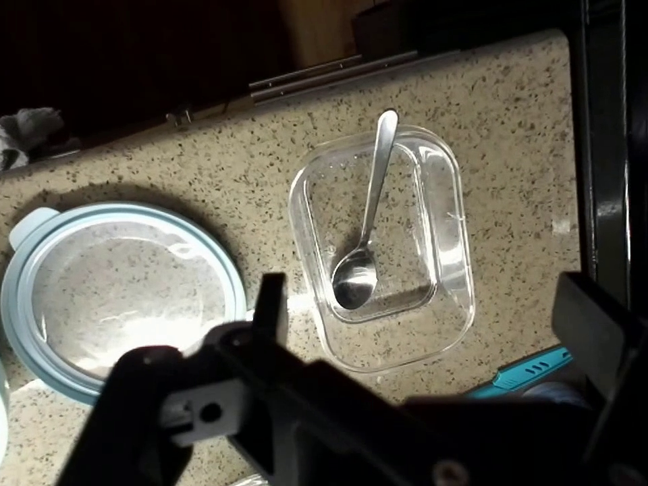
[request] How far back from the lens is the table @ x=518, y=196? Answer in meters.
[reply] 0.438 m, roughly.
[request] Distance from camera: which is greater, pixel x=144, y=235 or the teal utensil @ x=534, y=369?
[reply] It's the teal utensil @ x=534, y=369.
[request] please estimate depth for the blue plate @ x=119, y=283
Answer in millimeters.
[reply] About 408 mm.
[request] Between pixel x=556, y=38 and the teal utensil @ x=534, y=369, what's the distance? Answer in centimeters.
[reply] My estimate is 32.6 cm.
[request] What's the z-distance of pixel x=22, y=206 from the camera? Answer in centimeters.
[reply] The camera is 38.3 cm from pixel x=22, y=206.
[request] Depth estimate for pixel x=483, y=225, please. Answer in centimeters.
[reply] Close to 44.3 cm.
